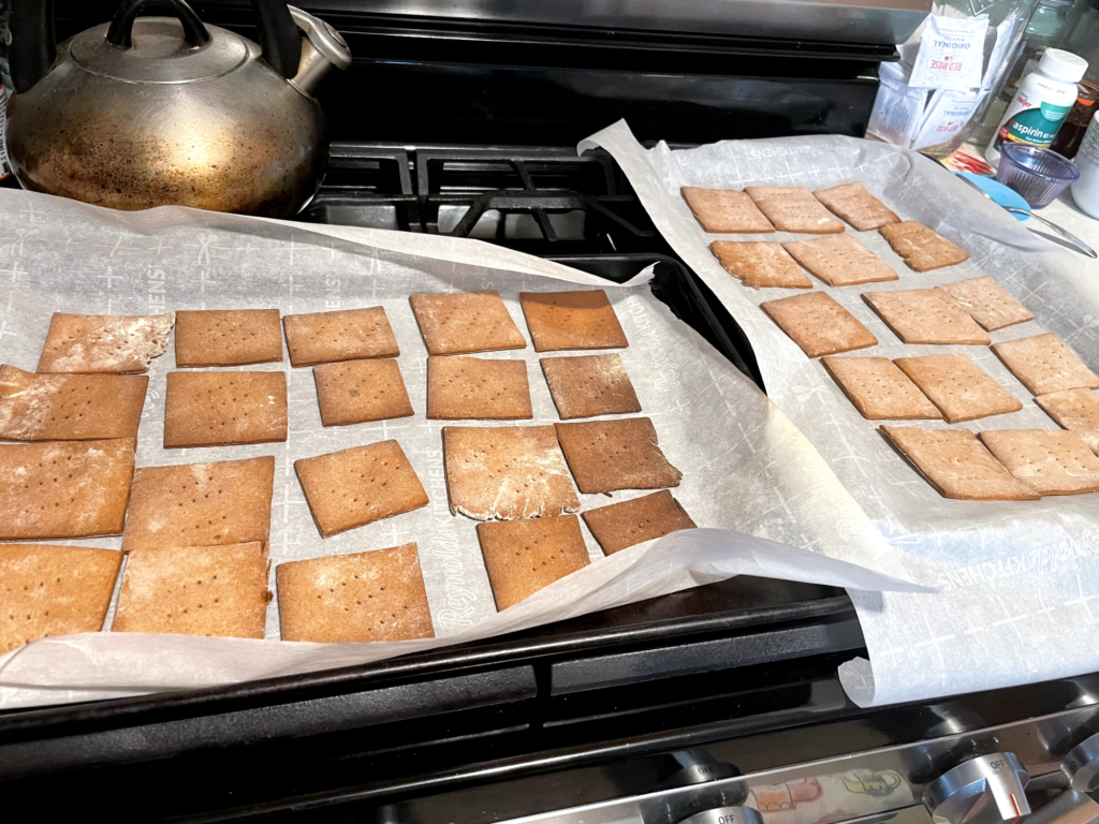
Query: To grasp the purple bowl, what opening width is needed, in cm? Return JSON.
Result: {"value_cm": 5}
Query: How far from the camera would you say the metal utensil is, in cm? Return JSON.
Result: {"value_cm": 77}
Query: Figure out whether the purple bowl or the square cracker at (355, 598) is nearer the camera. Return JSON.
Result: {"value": "square cracker"}
